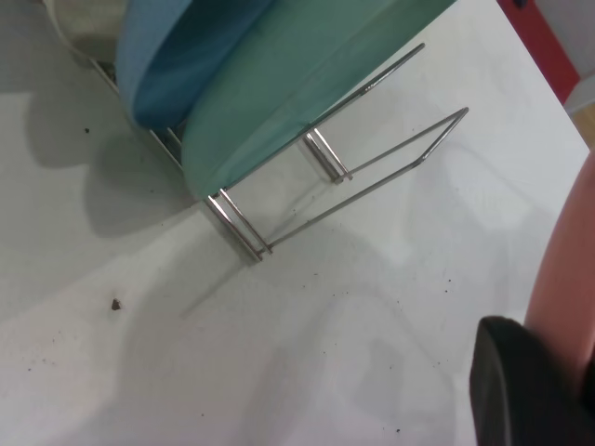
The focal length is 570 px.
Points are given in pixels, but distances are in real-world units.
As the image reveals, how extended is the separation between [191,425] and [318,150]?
0.170m

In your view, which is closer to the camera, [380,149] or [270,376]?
[270,376]

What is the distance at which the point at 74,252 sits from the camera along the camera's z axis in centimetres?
23.8

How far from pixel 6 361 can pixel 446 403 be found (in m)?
0.250

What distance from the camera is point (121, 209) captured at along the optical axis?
0.255 meters

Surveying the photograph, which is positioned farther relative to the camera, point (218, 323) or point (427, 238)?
point (427, 238)

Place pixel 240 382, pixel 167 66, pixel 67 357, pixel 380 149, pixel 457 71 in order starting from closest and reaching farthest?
1. pixel 167 66
2. pixel 67 357
3. pixel 240 382
4. pixel 380 149
5. pixel 457 71

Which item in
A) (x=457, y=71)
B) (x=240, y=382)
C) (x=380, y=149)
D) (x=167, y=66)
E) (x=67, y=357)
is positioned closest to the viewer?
(x=167, y=66)

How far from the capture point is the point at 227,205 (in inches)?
11.37

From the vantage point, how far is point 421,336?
356 mm

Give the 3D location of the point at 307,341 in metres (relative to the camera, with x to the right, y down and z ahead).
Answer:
(0.002, 0.059, 0.300)

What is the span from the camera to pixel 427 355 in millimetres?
354

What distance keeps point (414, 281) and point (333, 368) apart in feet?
0.301

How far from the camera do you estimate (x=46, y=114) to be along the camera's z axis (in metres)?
0.247

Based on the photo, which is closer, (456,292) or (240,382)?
(240,382)

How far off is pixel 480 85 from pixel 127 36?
0.392 m

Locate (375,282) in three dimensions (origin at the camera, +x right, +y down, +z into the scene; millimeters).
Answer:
(43, 32, 344)

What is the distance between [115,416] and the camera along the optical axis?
0.753 feet

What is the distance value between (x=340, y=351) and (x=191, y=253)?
0.333 ft

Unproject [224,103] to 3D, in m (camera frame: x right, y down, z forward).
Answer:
(-0.024, -0.038, 0.171)

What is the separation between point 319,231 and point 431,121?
0.163m

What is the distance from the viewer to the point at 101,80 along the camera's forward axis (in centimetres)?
26.8

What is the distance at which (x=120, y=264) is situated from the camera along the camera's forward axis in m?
0.248
